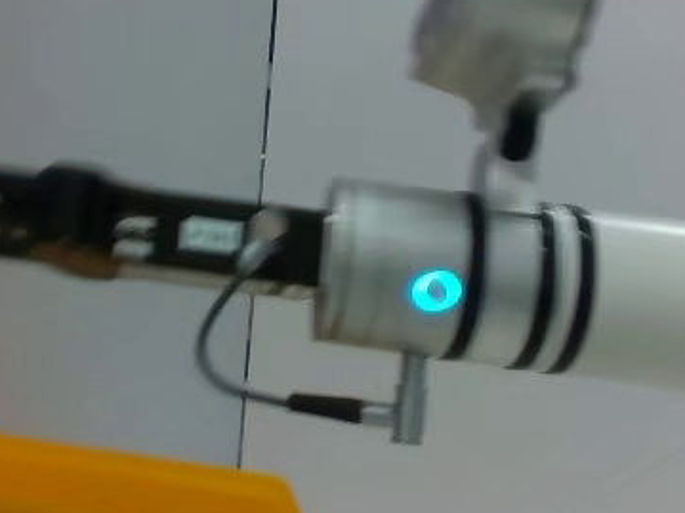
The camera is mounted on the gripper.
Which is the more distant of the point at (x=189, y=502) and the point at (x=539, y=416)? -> The point at (x=539, y=416).
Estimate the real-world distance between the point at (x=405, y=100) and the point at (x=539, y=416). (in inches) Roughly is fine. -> 9 inches.
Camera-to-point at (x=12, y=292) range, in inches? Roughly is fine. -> 25 inches.
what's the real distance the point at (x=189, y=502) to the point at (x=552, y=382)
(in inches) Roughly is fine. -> 13 inches.
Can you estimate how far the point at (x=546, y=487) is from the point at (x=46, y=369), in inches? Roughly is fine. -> 14 inches.
